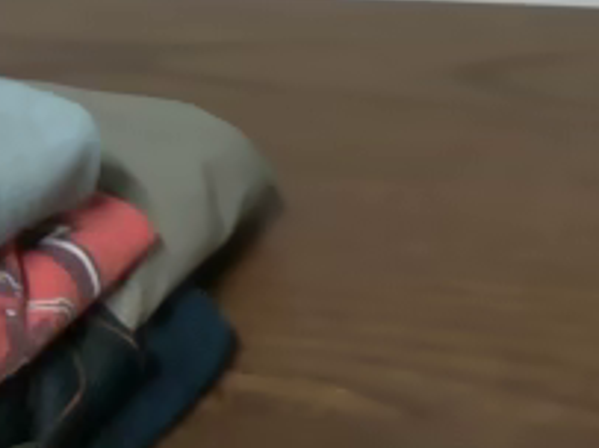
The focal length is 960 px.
Q1. Tell me how far into the scene pixel <95, 184> sits, measured from the camera.
A1. 31.2 cm.

Q2. How far from the camera would you say pixel <36, 390> is?
A2. It's about 29.0 cm away.

Q3. Please report how much more distance separates the camera from pixel <184, 16> than from pixel <134, 366>.
A3. Just about 28.6 cm.

Q4. Which is closest to the camera between pixel <243, 19> and pixel <4, 266>?
A4. Pixel <4, 266> is nearer the lens.

Q5. Quick one: depth of pixel <84, 287>?
A5. Roughly 30.2 cm.

Q6. Please compute the straight-line distance between pixel <84, 287> and pixel <95, 184>.
A6. Close to 3.2 cm.

